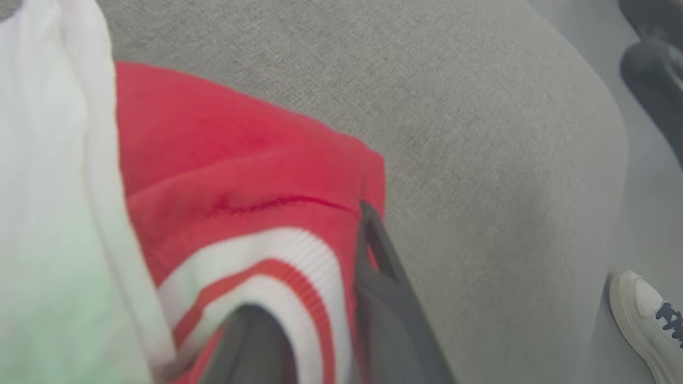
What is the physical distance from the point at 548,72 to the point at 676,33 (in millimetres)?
265

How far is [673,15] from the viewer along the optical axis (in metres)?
0.120

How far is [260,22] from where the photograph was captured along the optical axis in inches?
9.62

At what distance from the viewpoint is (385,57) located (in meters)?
0.279

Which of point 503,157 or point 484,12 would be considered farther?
point 484,12

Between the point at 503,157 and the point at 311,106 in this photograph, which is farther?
the point at 503,157

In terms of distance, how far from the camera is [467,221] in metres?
0.249

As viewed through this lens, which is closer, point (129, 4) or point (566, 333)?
point (129, 4)

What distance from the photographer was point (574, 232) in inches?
11.67

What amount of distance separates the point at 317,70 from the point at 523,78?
189mm

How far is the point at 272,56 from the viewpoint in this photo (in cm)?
23.6

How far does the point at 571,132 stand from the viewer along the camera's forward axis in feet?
1.128

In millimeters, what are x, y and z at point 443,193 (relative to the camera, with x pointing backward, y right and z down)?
(-249, 58, 1)

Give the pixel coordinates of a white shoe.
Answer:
(656, 351)

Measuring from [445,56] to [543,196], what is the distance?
0.388 feet

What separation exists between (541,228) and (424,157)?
0.096m

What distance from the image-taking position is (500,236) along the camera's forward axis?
0.845 ft

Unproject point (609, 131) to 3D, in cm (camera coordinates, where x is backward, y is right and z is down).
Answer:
(-37.9, 23.6, -5.4)
